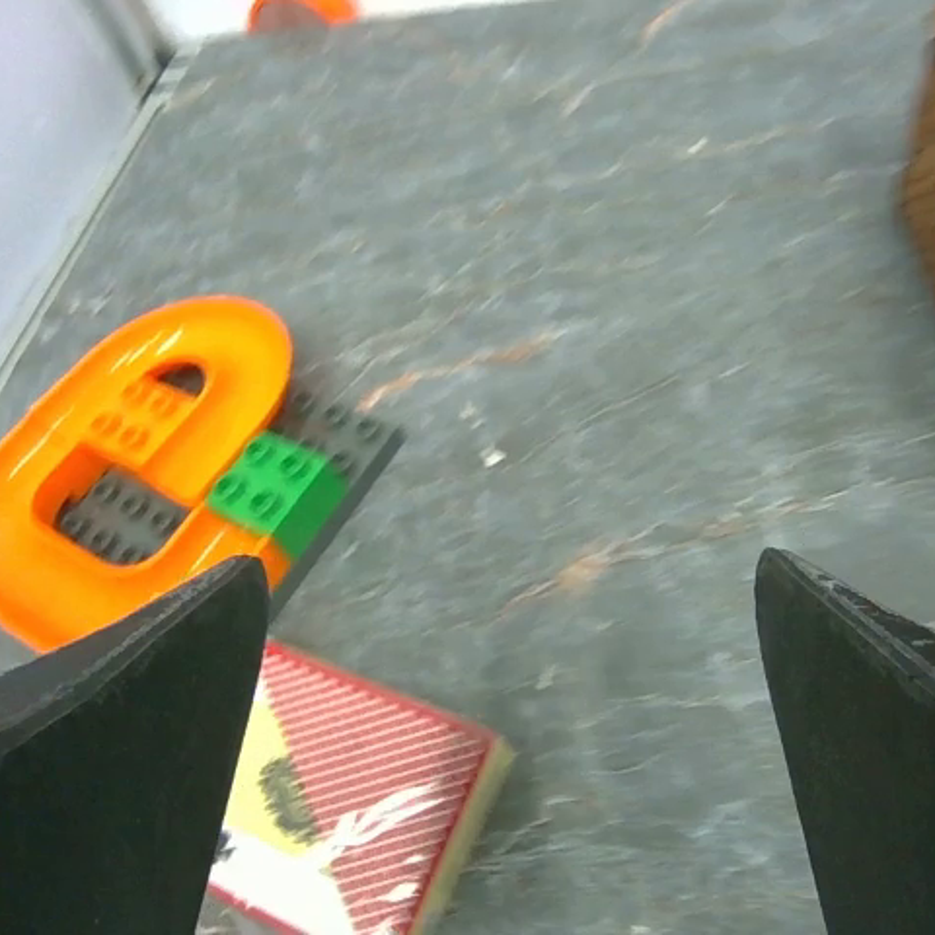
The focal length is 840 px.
Query: Determine whether the green block located at (281, 487) must move left or right to become horizontally centred in the image.
1: left
2: right
Result: 2
Query: Is the width of the green block located at (281, 487) shorter than 20 millimeters?
1: Yes
2: No
Result: 2
